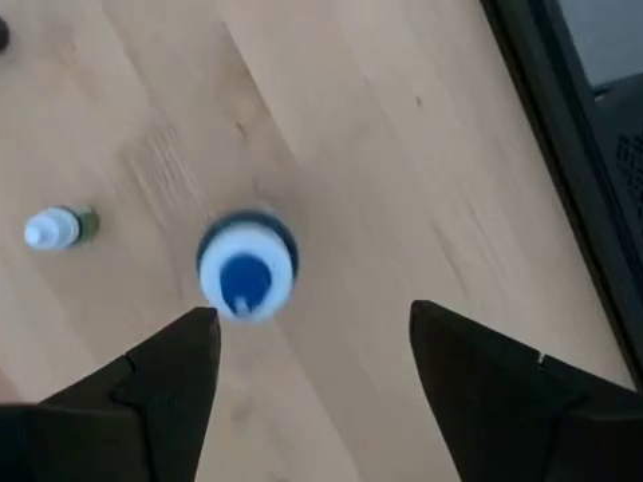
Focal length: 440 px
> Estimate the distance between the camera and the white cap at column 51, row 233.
Roughly 181 mm
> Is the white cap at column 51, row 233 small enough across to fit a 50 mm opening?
Yes
